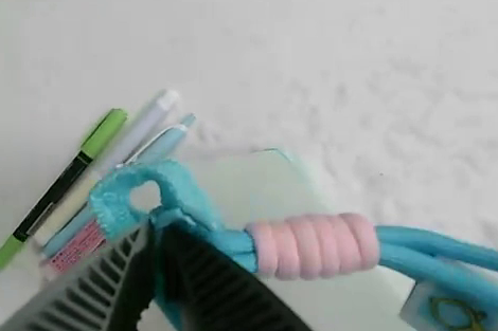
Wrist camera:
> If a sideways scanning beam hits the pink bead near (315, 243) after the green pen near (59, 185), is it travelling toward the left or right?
right
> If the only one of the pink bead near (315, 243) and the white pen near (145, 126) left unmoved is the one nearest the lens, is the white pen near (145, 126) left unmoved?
no
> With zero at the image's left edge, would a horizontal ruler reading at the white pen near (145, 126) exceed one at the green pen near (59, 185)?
yes
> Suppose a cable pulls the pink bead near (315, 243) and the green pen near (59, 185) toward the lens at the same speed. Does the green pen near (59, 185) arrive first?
no
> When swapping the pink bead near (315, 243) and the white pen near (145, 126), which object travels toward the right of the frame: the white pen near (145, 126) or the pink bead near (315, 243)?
the white pen
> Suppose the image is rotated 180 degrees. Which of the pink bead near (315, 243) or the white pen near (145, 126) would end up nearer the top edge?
the pink bead
